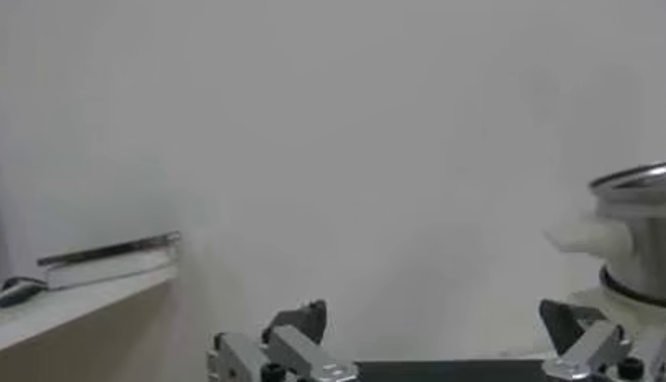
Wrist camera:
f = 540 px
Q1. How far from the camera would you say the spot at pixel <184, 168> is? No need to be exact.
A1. The z-distance from the camera to the spot at pixel <184, 168> is 0.74 m.

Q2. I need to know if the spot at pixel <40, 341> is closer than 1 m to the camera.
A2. Yes.

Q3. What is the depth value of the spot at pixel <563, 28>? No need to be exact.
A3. The depth at the spot at pixel <563, 28> is 0.64 m.

